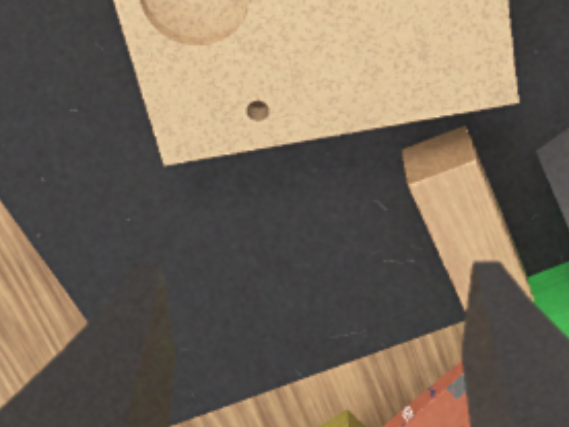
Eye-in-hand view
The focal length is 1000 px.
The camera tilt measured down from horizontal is 57 deg.
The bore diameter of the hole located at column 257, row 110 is 1 cm.
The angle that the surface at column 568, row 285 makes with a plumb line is 0 deg.
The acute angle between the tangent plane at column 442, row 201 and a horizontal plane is 0 deg.
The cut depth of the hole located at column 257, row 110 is 1 cm.
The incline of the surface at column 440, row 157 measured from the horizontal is 90 deg.
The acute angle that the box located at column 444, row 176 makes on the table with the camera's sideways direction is 66 deg.
